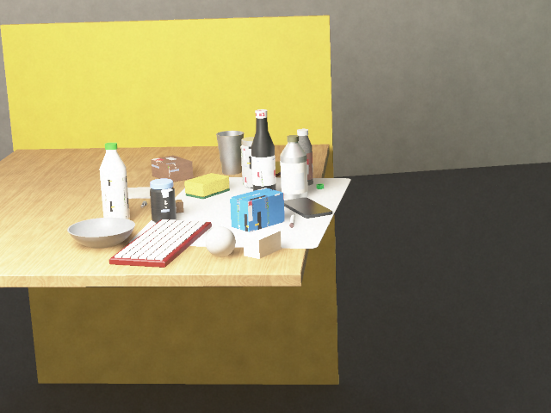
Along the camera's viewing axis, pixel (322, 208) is 2.7 m out.
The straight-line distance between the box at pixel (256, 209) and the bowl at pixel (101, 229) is 0.4 m.
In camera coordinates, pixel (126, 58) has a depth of 3.4 m.
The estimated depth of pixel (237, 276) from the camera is 2.3 m.
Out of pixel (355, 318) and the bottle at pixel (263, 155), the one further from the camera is pixel (355, 318).
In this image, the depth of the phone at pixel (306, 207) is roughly 2.7 m.
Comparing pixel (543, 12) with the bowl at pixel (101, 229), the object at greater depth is pixel (543, 12).
